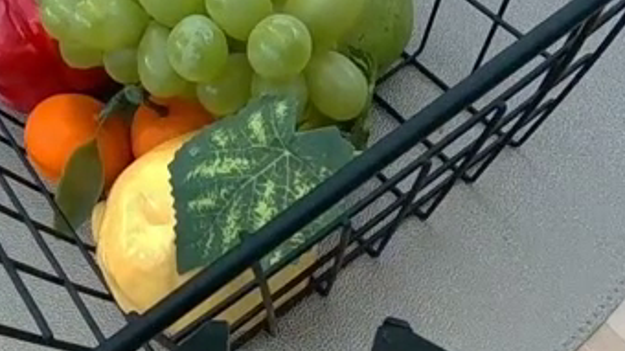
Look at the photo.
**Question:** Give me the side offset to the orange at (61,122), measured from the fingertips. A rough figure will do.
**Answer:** left by 3 in

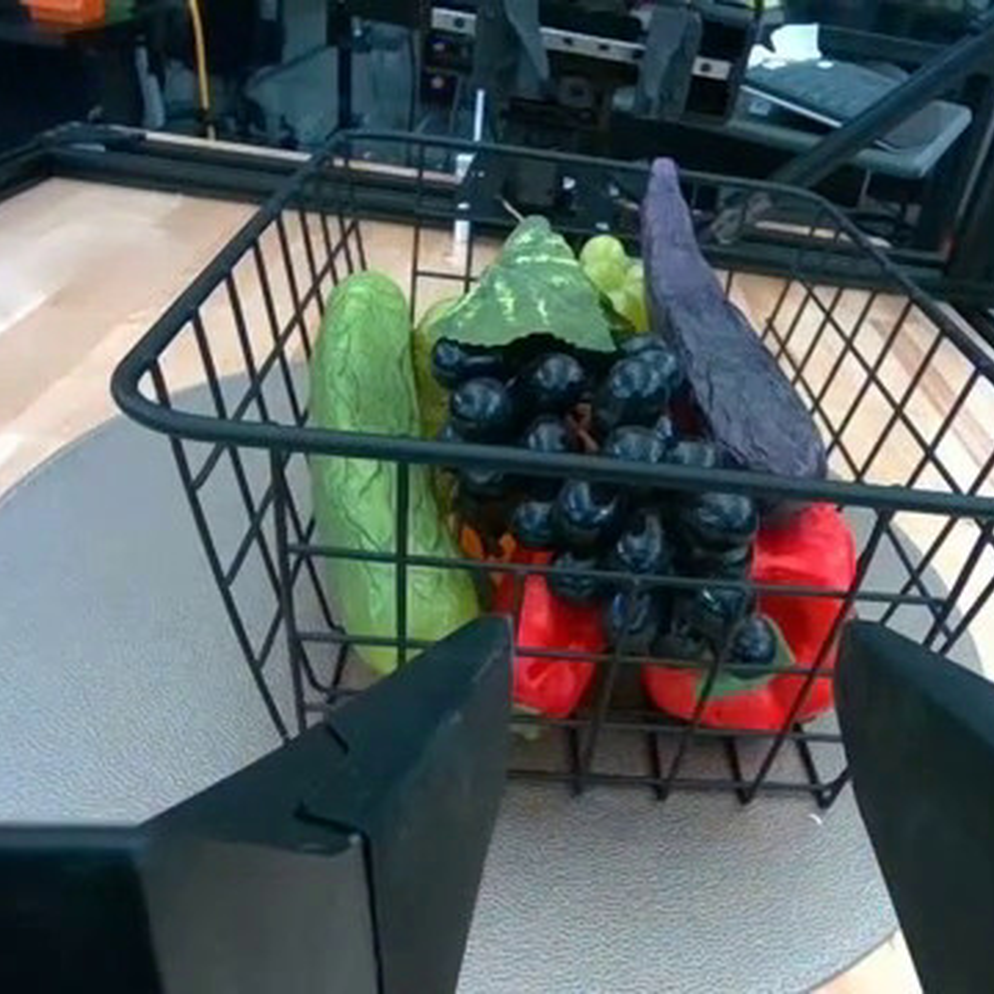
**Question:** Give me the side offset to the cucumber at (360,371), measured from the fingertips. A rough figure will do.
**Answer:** left by 3 in

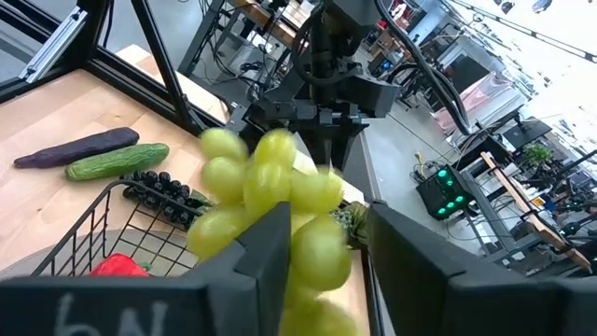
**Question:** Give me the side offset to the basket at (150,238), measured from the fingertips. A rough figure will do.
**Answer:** left by 9 in

